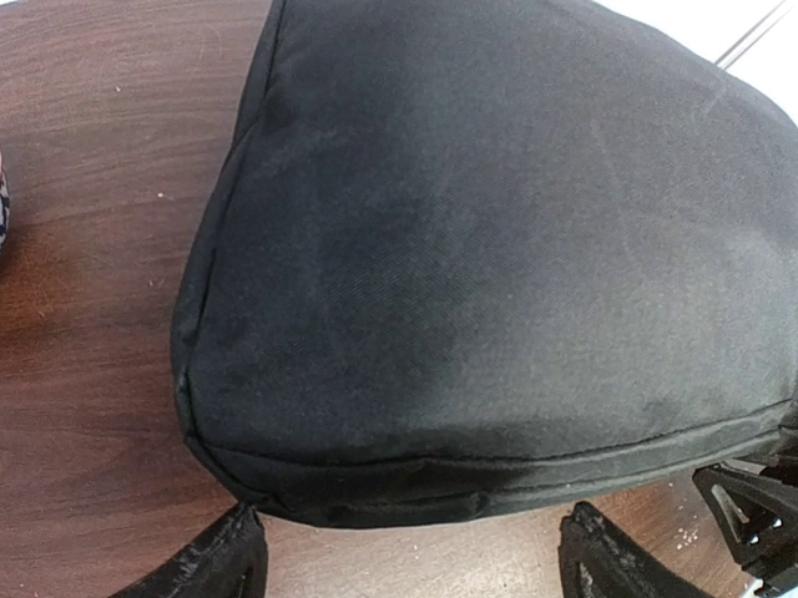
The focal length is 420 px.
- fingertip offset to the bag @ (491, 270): right by 17 millimetres; up by 57 millimetres; forward by 26 millimetres
